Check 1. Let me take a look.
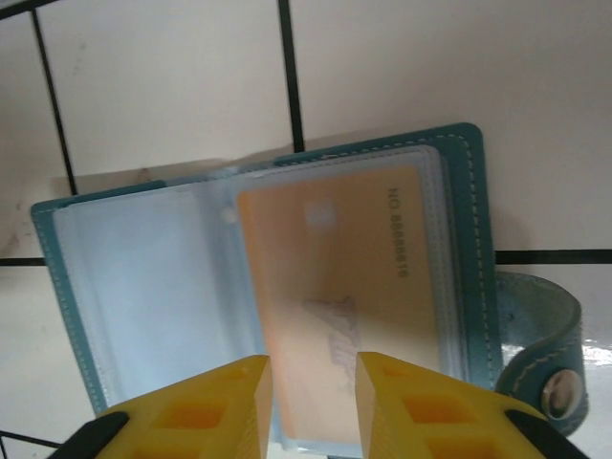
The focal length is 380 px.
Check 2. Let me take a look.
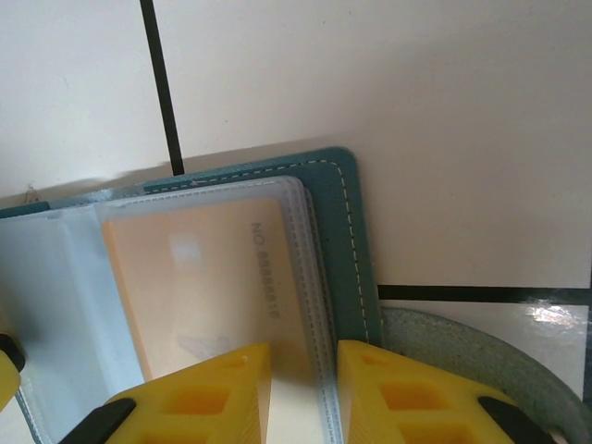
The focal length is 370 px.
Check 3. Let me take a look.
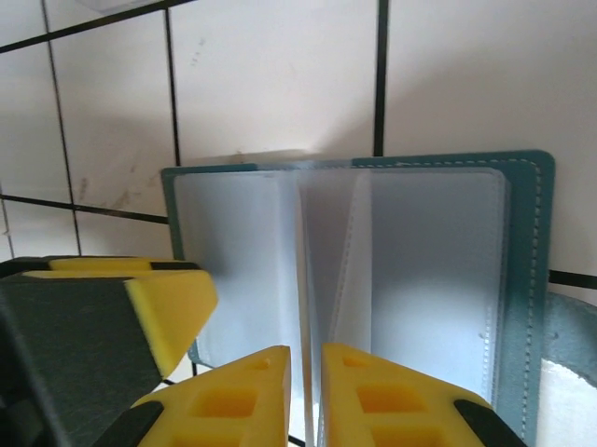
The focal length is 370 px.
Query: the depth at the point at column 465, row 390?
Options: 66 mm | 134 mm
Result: 66 mm
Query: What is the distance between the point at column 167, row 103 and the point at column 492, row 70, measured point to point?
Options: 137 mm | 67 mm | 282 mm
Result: 137 mm
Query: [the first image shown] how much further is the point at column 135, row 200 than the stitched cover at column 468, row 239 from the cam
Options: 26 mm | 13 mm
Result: 26 mm
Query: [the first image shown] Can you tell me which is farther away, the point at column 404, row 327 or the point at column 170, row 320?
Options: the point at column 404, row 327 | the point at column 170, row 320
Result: the point at column 170, row 320
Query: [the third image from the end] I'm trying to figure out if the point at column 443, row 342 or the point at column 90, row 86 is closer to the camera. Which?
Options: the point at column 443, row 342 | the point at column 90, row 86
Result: the point at column 443, row 342
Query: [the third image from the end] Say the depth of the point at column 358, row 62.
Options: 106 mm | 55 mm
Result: 106 mm
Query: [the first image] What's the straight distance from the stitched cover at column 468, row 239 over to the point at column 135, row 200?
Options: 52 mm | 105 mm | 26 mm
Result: 105 mm
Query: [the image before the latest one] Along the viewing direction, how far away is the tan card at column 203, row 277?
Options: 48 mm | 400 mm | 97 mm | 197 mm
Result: 97 mm
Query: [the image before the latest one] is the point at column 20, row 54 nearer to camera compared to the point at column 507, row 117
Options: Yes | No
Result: No
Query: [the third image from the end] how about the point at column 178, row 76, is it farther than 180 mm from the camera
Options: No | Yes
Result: No
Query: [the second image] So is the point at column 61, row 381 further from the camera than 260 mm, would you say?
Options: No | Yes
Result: No
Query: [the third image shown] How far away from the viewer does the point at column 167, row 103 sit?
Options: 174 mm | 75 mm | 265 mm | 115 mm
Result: 174 mm
